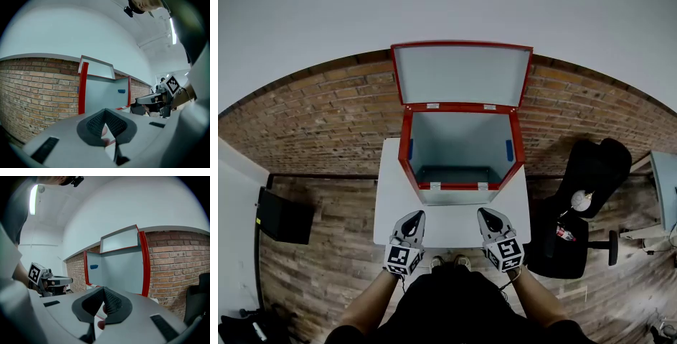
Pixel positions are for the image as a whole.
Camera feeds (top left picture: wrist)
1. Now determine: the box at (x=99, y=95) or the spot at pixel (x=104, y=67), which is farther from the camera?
The spot at pixel (x=104, y=67) is deeper.
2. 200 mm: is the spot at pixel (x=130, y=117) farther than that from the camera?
nope
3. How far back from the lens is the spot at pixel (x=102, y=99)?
The depth is 40.4 cm.
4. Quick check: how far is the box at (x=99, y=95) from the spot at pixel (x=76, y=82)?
~30.3 cm
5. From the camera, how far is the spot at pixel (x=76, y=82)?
The camera is 49.9 cm from the spot at pixel (x=76, y=82).
